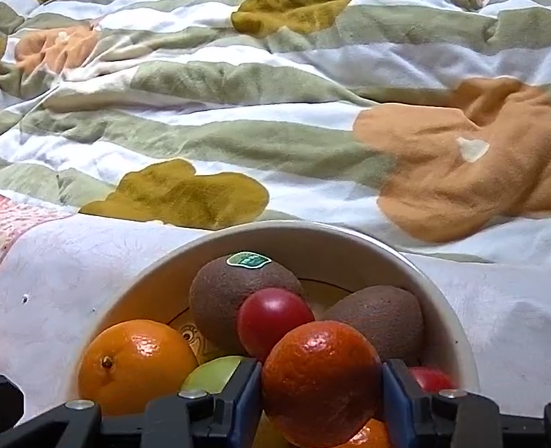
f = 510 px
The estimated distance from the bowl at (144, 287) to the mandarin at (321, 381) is 16.9 cm.
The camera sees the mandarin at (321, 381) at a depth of 12.8 cm.
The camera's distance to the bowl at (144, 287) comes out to 27.5 cm.
